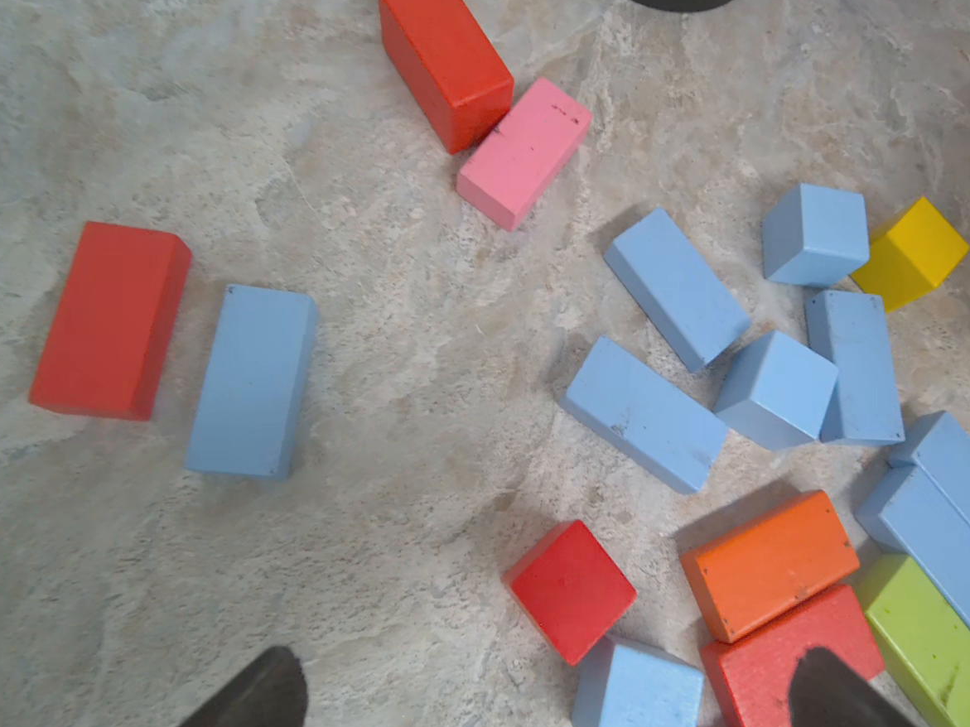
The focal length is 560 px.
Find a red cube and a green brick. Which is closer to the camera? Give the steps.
Red cube: pixel (570, 584), depth ≈ 16.6 cm
Green brick: pixel (946, 671), depth ≈ 19.5 cm
Depths: 16.6 < 19.5
Answer: red cube
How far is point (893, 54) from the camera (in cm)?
29.2
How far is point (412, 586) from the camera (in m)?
0.185
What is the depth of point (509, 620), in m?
0.187
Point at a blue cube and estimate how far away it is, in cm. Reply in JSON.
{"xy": [636, 705], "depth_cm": 16.2}
